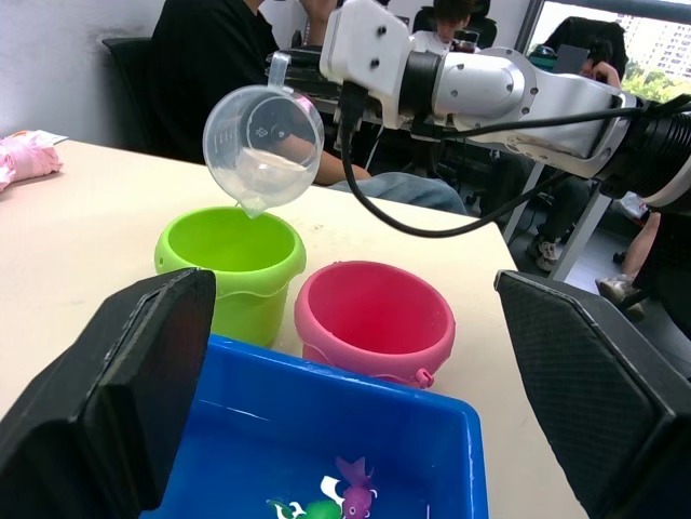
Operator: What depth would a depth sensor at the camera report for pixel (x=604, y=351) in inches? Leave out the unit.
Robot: 2.5
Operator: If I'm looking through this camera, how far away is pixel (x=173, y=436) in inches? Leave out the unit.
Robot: 2.8
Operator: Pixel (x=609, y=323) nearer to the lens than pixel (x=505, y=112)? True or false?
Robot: True
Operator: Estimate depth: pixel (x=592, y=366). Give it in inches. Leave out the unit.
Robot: 2.5
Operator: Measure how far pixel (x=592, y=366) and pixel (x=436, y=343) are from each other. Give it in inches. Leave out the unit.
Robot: 8.6
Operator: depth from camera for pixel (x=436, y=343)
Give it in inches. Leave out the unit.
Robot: 11.0
